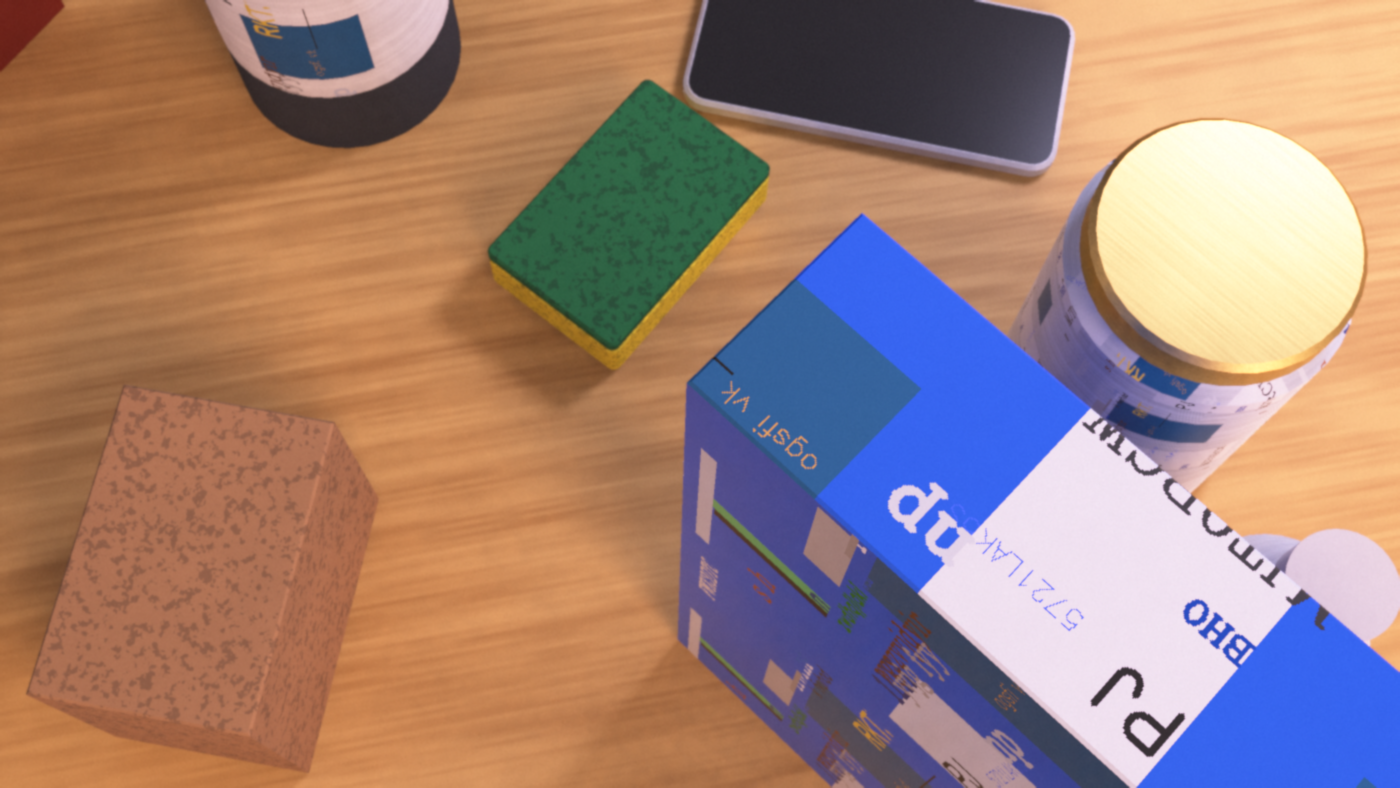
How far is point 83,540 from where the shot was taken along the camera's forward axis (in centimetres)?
51.5

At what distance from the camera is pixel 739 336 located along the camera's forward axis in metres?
0.349

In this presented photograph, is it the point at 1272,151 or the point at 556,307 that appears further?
the point at 556,307

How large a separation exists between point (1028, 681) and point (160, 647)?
11.33 inches

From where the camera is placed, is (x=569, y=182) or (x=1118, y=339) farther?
(x=569, y=182)

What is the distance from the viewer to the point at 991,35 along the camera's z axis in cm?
67.4

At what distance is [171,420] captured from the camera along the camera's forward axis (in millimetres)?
529

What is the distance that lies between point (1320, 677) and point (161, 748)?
404 millimetres

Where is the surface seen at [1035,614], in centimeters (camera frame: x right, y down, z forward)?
(6.6, 4.3, 33.1)

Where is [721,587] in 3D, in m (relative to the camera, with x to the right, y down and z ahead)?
(0.006, 0.054, 0.472)

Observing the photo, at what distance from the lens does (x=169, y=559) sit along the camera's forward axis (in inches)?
20.22

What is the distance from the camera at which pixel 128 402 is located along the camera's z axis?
0.530 meters

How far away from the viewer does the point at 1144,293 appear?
0.484 meters

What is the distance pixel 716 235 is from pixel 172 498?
8.63 inches

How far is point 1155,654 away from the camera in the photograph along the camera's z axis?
1.078 ft

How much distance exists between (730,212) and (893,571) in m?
0.310
